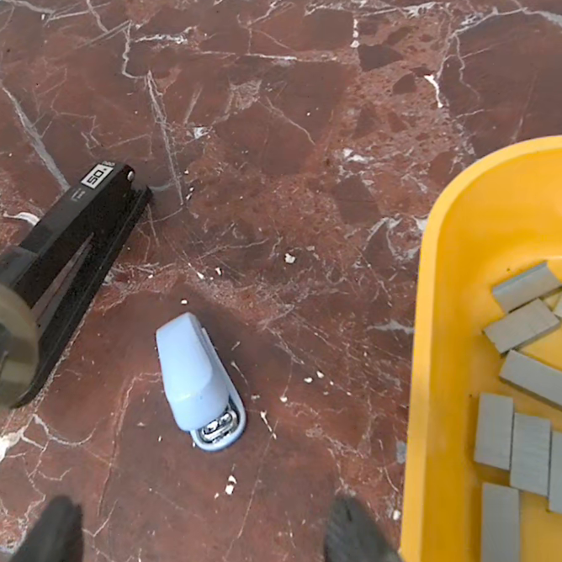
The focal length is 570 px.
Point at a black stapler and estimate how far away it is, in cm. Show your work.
Pixel: (73, 250)
Edge pixels: (8, 249), (93, 298)
Size in the image = √((93 - 8)² + (298 - 249)²) = 98 px
Real size ≈ 6.0 cm
Distance from the camera = focal length · real size / size in the image = 570 · 6.0 / 98 = 34.9 cm
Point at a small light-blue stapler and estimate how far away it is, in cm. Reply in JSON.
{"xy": [200, 381], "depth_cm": 25.5}
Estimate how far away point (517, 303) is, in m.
0.25
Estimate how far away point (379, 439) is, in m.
0.25
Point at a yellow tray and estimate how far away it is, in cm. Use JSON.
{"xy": [433, 300], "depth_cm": 20.7}
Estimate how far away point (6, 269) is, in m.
0.32
